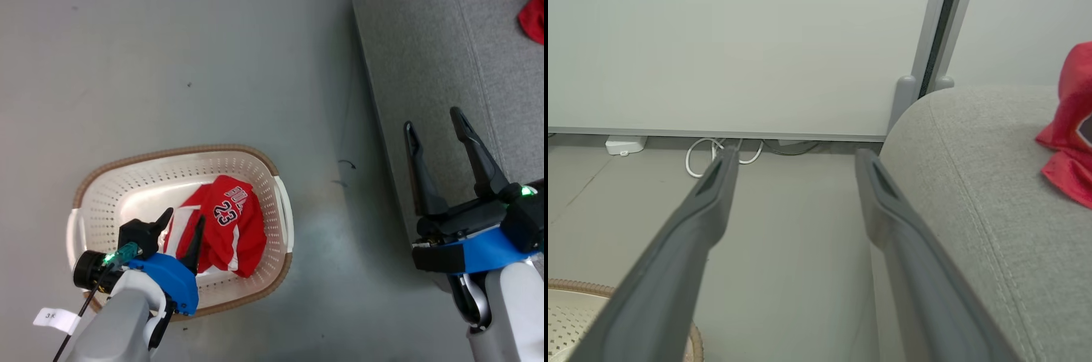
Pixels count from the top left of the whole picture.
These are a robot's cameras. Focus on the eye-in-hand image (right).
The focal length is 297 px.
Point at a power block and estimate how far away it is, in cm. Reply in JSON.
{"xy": [626, 145], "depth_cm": 78.3}
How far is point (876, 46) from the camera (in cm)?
59.5
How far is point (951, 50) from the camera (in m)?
0.592
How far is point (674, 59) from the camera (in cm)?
63.2
